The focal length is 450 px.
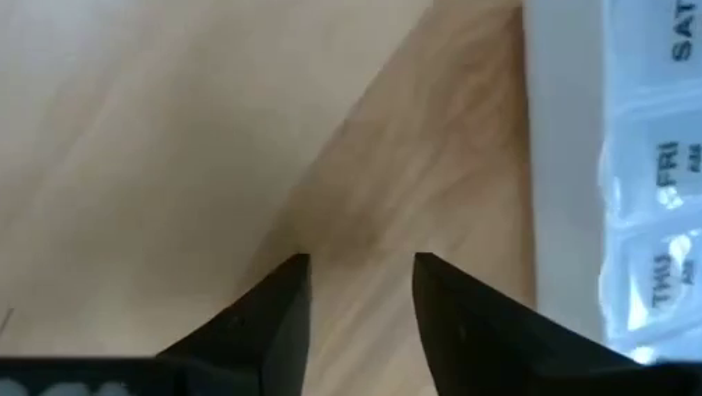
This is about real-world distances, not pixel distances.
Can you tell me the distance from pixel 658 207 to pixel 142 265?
11.3 cm

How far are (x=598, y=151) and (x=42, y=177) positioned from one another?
0.376 ft

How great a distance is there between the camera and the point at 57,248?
9.2 centimetres

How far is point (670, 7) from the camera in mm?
90

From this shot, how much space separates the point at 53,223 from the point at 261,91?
0.171 feet

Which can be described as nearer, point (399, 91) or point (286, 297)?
point (286, 297)

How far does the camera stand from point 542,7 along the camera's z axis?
105 mm

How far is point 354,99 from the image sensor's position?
10.5 cm

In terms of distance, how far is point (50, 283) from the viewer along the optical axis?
9.4cm

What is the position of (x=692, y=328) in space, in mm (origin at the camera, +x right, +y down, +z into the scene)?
(80, 31, 110)

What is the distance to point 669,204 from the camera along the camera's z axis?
10.1 cm

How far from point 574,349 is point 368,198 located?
0.059m

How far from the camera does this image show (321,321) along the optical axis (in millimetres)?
116

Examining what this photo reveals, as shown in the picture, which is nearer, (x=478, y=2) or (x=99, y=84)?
(x=99, y=84)

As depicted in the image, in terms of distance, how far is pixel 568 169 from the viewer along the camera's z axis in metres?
0.106

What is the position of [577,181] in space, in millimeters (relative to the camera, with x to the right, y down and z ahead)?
(51, -4, 104)

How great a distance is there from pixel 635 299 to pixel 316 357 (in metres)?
0.076

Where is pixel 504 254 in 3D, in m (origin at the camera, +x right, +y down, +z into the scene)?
(0.043, 0.016, 0.128)

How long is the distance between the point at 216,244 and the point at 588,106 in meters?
0.086

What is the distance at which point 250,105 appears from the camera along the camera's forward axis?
9.8 centimetres

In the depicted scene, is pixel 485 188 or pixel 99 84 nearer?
pixel 99 84
